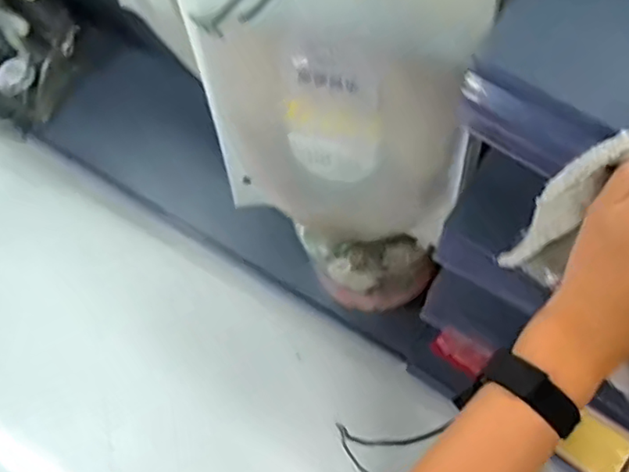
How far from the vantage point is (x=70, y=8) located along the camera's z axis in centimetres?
159.0

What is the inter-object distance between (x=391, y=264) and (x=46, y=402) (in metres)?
1.209

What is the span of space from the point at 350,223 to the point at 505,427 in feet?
2.396

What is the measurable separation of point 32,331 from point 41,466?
49.1 cm

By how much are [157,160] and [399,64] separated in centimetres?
91.1

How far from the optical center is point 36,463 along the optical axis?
1654 mm

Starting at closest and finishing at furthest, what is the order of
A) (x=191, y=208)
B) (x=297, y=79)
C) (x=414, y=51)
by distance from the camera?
(x=414, y=51)
(x=297, y=79)
(x=191, y=208)

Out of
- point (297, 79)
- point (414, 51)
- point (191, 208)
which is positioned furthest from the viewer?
point (191, 208)

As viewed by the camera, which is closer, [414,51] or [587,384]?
[587,384]

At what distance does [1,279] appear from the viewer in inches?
81.19

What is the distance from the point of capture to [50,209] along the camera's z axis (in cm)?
215.7

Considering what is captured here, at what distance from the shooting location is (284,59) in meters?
0.822

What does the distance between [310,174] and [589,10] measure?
58.0 centimetres

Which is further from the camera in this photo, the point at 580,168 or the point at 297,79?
the point at 297,79

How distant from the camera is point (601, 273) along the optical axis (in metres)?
0.345

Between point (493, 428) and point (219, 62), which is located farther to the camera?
point (219, 62)

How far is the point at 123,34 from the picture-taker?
5.254 ft

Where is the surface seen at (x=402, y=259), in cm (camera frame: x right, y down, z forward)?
(17.8, 5.0, 116.1)

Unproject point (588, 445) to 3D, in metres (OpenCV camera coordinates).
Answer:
(0.591, 0.449, 1.199)

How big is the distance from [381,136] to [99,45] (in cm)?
101.1

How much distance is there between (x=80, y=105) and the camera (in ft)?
5.358

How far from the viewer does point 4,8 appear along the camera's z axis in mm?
1554

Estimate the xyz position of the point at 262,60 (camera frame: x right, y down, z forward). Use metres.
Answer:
(-0.060, -0.225, 0.834)
